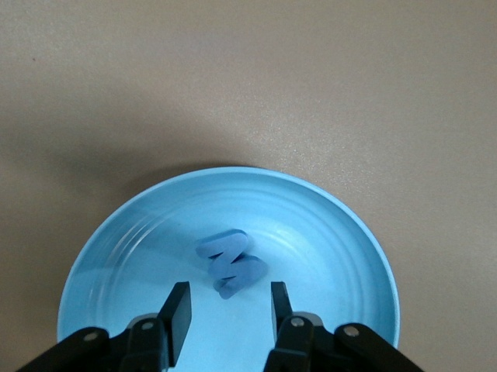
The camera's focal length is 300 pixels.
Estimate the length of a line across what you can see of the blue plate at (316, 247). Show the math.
Physical size ≈ 17.9 cm
Edges: (71, 270), (390, 267)
Size in the image = √((390 − 71)² + (270 − 267)²) = 319 px
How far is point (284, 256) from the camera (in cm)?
18.9
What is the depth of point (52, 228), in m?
0.18
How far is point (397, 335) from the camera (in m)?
0.18
